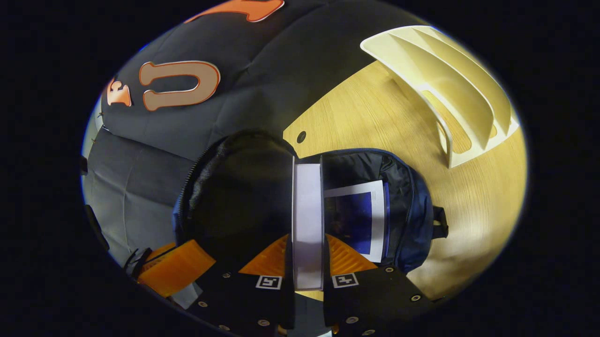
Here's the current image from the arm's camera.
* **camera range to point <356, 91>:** 38.3 cm
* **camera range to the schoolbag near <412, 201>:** 19.3 cm
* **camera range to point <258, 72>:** 35.4 cm
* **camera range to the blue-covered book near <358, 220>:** 24.2 cm
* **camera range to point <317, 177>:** 16.0 cm
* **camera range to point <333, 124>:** 43.8 cm
